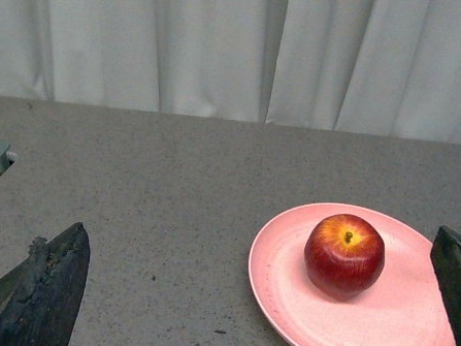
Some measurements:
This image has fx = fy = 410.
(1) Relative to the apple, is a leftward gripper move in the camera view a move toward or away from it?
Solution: away from
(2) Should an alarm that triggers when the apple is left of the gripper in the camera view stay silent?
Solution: yes
